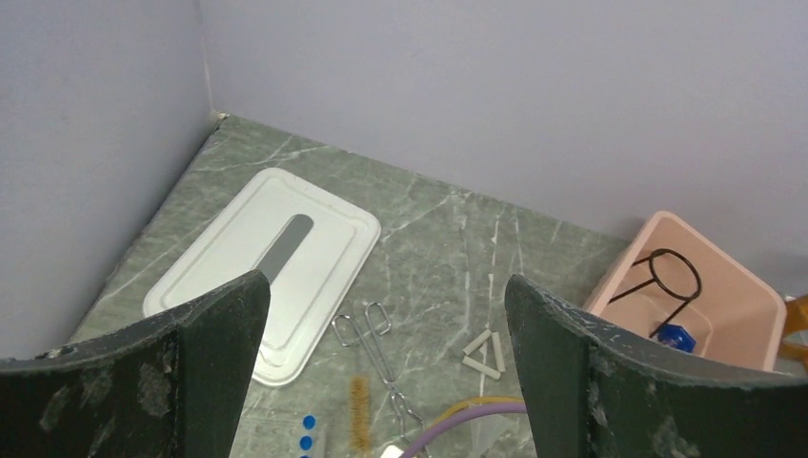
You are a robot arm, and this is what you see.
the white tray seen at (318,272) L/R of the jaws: Left.
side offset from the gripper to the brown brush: Left by 47 mm.
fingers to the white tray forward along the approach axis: 241 mm.
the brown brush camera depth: 510 mm.
